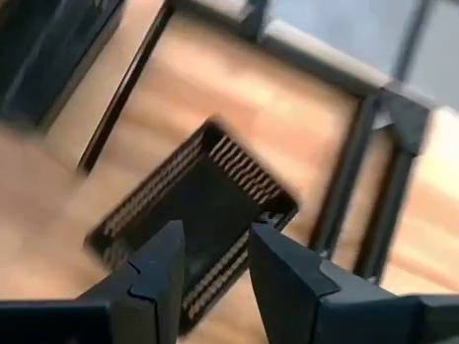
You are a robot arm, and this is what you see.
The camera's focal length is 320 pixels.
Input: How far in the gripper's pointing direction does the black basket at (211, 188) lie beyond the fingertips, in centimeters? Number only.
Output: 21.5
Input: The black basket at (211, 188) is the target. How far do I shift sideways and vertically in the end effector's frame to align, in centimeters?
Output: 1.5 to the right, 7.3 down
